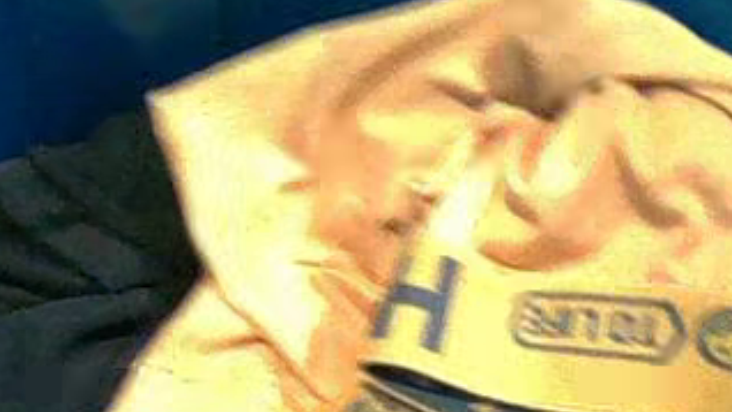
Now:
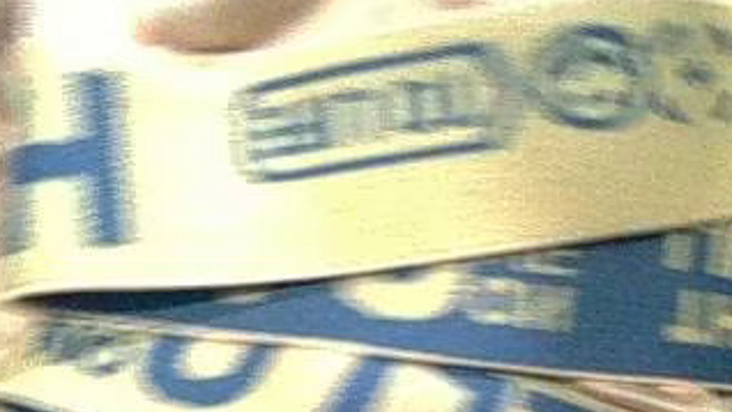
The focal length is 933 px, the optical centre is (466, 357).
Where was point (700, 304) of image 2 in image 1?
out of view
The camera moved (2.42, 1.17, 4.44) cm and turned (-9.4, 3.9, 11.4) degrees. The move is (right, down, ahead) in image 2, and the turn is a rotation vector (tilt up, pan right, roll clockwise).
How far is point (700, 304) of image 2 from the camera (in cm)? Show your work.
Match in image 1: out of view, so can't triangulate
Depth by eye ~ 12.6 cm
